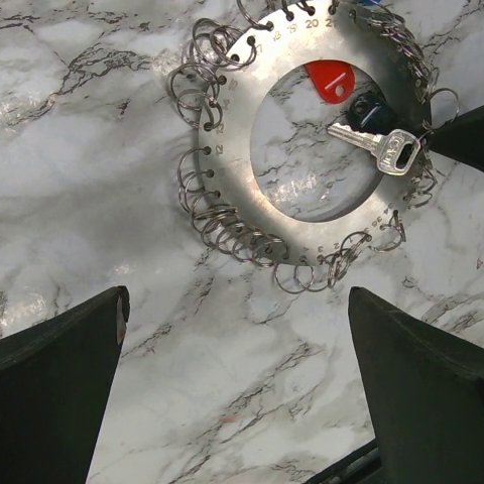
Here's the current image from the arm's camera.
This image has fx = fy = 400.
<question>Is the robot's tool lined up with the red tag at pixel column 333, row 76, allowing 1 inch of error?</question>
<answer>no</answer>
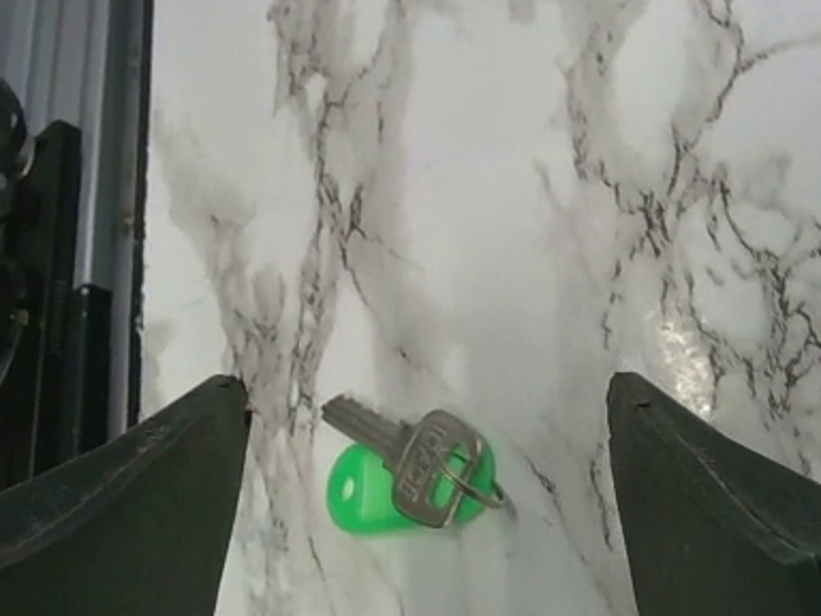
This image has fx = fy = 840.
<question>Is the robot's tool lined up with the silver key at pixel column 415, row 452, allowing 1 inch of error?</question>
<answer>no</answer>
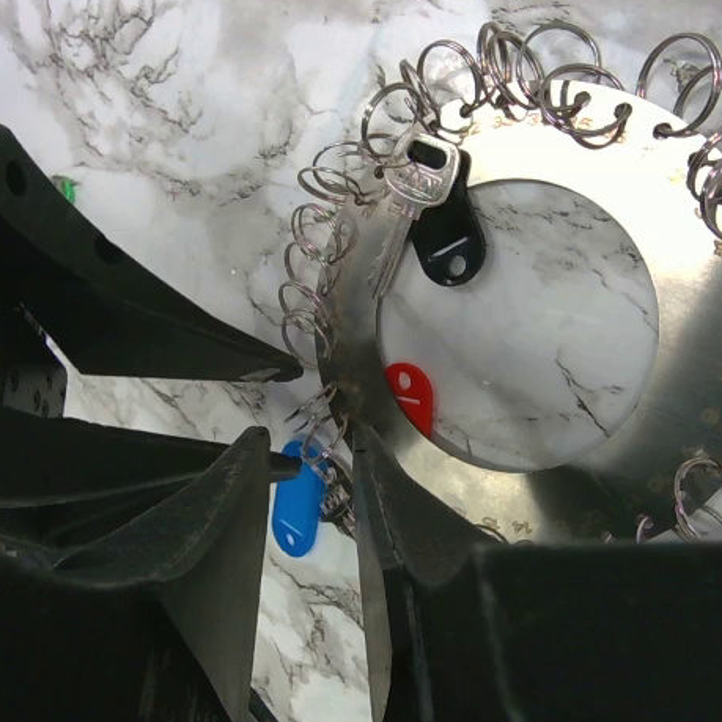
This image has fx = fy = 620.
<question>Is the robot's tool lined up with the silver key at pixel column 419, row 186, allowing 1 inch of error?</question>
<answer>no</answer>
